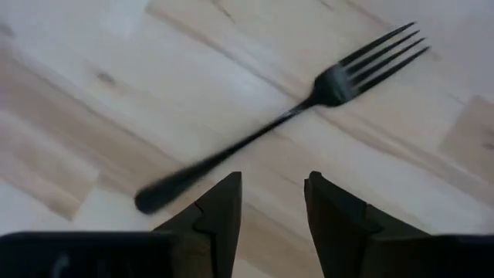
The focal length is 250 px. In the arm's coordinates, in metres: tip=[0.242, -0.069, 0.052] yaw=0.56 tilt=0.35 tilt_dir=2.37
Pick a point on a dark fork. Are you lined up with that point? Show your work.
Dark fork: pixel (278, 123)
Where the gripper would land: (272, 164)
Gap right in the image: about 0.004 m
Gap up in the image: about 0.028 m
Image right, in the arm's axes = (cos(yaw), sin(yaw)) = (cos(0.56), sin(0.56)) = (0.847, 0.531)
Image up, in the arm's axes = (-sin(yaw), cos(yaw)) = (-0.531, 0.847)
Move = gap right * image right + gap up * image up = 0.004 * (0.847, 0.531) + 0.028 * (-0.531, 0.847) = (-0.011, 0.026) m
Target = tip + move = (0.242, -0.069) + (-0.011, 0.026) = (0.231, -0.043) m
Length of the move = sqrt((-0.011)^2 + 0.026^2) = 0.028 m
Lined up (within 0.02 m)? 0.028 >= 0.02, so no
